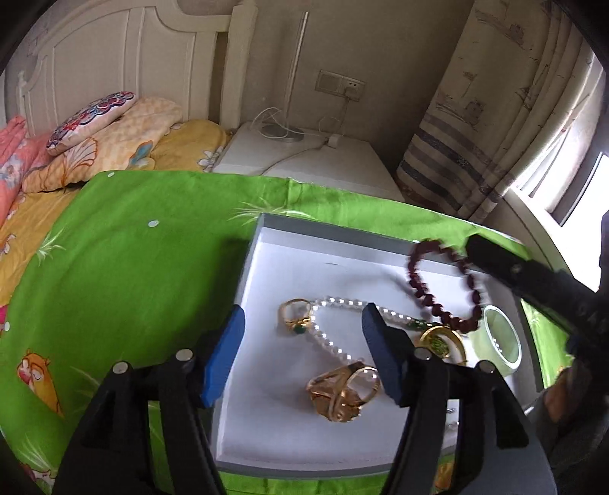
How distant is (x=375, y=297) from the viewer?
0.593 ft

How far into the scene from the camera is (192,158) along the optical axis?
1.836 ft

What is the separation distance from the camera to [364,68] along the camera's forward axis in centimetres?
64.5

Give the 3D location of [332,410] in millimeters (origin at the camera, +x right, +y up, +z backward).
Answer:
(16, -86, -105)

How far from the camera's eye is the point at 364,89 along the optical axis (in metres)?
0.710

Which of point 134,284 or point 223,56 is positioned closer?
point 134,284

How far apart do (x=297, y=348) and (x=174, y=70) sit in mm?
954

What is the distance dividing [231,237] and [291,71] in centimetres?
70.7

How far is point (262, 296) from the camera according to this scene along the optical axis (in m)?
0.161

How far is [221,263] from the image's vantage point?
0.568 feet

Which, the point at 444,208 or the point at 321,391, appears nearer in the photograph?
the point at 321,391

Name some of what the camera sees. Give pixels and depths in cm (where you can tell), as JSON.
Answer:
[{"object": "green cloth", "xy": [133, 248], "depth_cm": 16.2}, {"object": "pearl strand", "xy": [335, 304]}, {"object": "wide gold ring", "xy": [344, 390]}, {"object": "tray", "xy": [266, 243], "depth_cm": 18.8}]

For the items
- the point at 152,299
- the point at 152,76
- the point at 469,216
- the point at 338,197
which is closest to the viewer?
the point at 152,299

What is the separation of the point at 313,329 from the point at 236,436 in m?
0.086

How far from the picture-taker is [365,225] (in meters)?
0.244

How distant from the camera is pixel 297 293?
6.64 inches

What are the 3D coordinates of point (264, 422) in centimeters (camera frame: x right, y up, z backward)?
(-2.2, -9.7, -10.6)

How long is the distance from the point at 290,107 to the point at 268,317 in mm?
845
